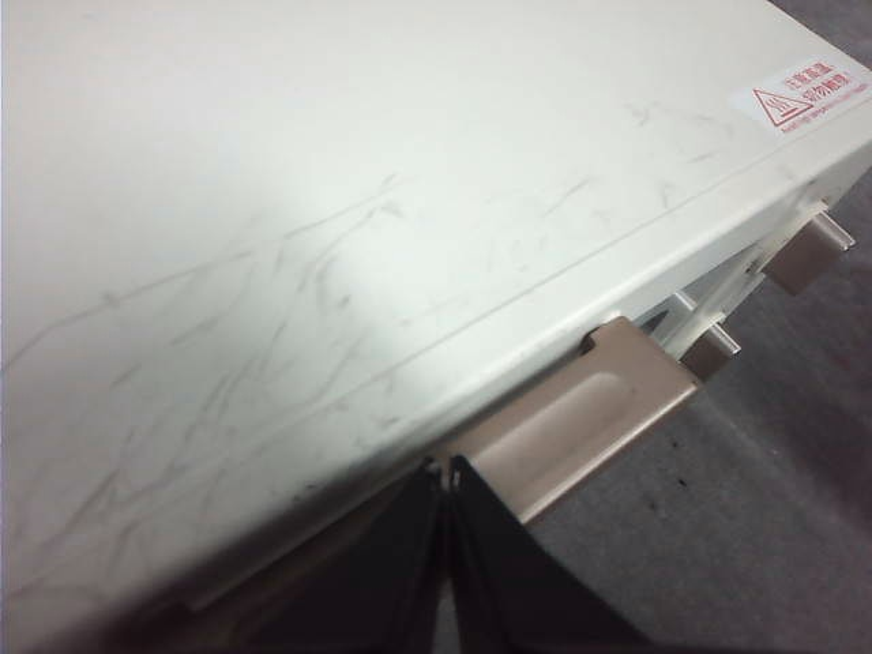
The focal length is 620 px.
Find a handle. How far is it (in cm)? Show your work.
Pixel: (586, 424)
Edge pixels: (543, 384), (604, 460)
Span in pixels = √((604 - 543)² + (460 - 384)²) = 97 px
True span ≈ 2.2 cm
Distance = focal length · true span / span in pixels = 620 · 2.2 / 97 = 14.1 cm
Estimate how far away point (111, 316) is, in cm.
12.6
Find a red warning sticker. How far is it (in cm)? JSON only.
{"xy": [804, 96], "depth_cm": 20.5}
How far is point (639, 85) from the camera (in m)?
0.195
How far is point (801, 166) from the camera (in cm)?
18.7
